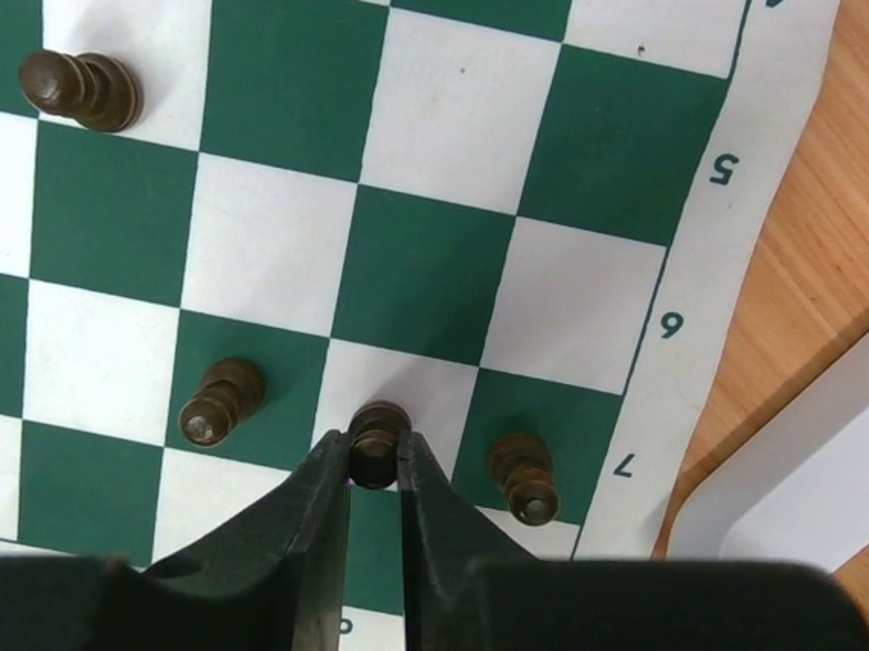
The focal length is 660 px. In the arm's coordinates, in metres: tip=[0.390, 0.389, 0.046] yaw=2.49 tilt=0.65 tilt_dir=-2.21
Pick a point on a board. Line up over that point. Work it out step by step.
Board: pixel (423, 205)
Going straight down, the gripper lands at: (377, 431)
Gap right in the picture ≈ 0.011 m
Gap up in the picture ≈ 0.053 m
Picture right, in the arm's axes = (cos(yaw), sin(yaw)) = (cos(2.49), sin(2.49)) = (-0.795, 0.606)
Picture up, in the arm's axes = (-sin(yaw), cos(yaw)) = (-0.606, -0.795)
Move = gap right × picture right + gap up × picture up = 0.011 × (-0.795, 0.606) + 0.053 × (-0.606, -0.795) = (-0.041, -0.035) m
New position = tip + move = (0.390, 0.389) + (-0.041, -0.035) = (0.349, 0.354) m
Distance to move = √((-0.041)² + (-0.035)²) = 0.054 m
Lined up already (within 0.02 m)? 0.054 ≥ 0.02, so no
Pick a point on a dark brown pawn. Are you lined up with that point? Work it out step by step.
Dark brown pawn: pixel (81, 87)
Going straight down, the gripper lands at: (377, 431)
Gap right in the picture ≈ -0.055 m
Gap up in the picture ≈ 0.075 m
Picture right, in the arm's axes = (cos(yaw), sin(yaw)) = (cos(2.49), sin(2.49)) = (-0.795, 0.606)
Picture up, in the arm's axes = (-sin(yaw), cos(yaw)) = (-0.606, -0.795)
Move = gap right × picture right + gap up × picture up = -0.055 × (-0.795, 0.606) + 0.075 × (-0.606, -0.795) = (-0.002, -0.093) m
New position = tip + move = (0.390, 0.389) + (-0.002, -0.093) = (0.388, 0.296) m
Distance to move = √((-0.002)² + (-0.093)²) = 0.093 m
Lined up (within 0.02 m)? 0.093 ≥ 0.02, so no
